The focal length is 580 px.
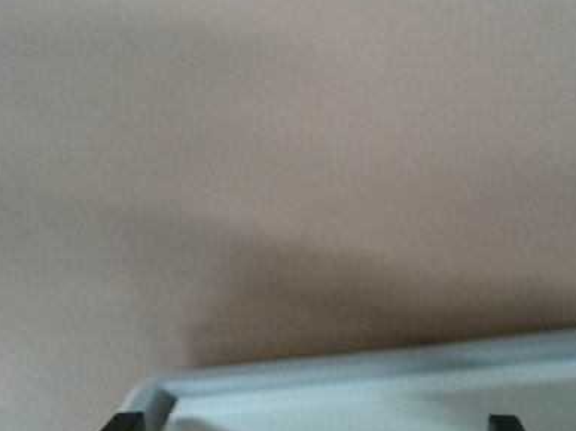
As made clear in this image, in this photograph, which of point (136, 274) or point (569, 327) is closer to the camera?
point (569, 327)

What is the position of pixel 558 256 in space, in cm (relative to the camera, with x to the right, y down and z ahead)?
(11.4, 1.7, 23.1)

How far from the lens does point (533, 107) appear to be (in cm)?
21.3

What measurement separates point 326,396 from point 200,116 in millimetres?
129

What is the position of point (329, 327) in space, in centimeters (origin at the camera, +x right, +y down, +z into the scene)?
(1.9, 5.1, 26.2)

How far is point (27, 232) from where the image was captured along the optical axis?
27.3 cm

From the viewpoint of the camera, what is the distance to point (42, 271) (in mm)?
279

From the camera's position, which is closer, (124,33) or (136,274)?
(124,33)

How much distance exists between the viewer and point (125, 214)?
261mm

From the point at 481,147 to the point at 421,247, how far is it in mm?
49

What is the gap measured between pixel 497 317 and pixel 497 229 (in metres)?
0.04

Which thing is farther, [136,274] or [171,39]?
[136,274]

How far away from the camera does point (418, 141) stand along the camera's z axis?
0.741ft

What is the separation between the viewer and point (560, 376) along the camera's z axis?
0.23 meters

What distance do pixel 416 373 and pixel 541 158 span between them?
10.4cm

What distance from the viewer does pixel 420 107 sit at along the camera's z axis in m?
0.22

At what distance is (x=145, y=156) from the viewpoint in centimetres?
24.9

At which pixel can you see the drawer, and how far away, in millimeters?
[468,415], 239 millimeters
